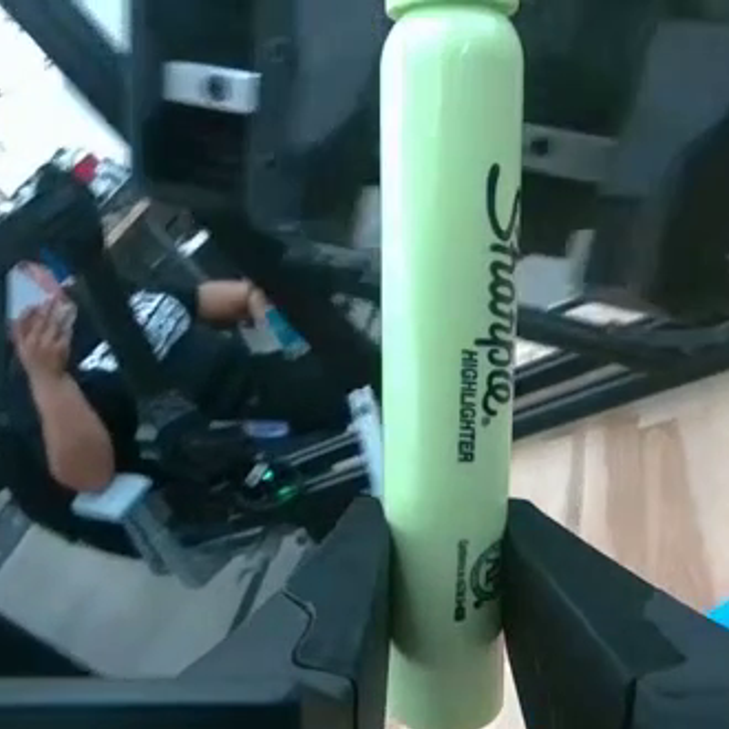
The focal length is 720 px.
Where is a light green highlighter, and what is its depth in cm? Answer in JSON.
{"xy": [451, 56], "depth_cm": 8.0}
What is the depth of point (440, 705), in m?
0.10
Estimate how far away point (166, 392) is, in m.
0.76
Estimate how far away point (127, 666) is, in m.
2.45
